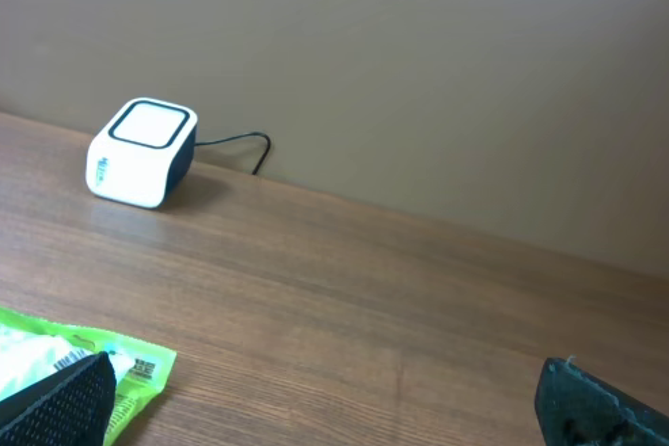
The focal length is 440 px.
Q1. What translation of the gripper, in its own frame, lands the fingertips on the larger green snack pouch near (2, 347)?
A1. 18.7 centimeters left, 10.2 centimeters down, 12.4 centimeters forward

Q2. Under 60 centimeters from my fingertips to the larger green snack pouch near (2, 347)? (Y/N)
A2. Y

